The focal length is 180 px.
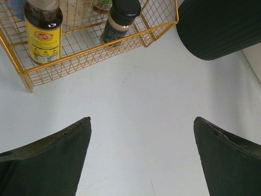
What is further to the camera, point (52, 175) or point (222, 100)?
point (222, 100)

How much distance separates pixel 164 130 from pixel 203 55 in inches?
8.92

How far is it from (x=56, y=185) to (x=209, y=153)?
0.300 feet

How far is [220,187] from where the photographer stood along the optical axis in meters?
0.094

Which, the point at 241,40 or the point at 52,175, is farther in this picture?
the point at 241,40

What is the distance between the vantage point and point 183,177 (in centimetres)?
38.7

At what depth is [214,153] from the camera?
10.1 centimetres

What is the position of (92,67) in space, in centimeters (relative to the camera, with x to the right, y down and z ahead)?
(-7.3, -6.0, 35.2)

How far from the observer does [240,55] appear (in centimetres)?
54.3

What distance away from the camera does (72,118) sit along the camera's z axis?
32.2 centimetres

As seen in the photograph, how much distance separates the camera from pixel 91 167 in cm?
31.8

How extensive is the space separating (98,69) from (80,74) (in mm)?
38

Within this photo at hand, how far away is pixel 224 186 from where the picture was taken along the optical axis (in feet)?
0.292

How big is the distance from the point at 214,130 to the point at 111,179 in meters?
0.274

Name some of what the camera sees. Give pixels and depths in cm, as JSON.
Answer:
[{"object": "yellow-labelled bottle", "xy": [43, 34], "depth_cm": 20.3}, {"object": "black-capped shaker", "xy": [119, 18], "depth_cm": 24.7}]

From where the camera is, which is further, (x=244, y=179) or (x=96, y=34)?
(x=96, y=34)

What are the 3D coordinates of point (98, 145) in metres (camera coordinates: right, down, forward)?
(-0.059, 0.088, 0.328)

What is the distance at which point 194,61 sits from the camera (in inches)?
18.07
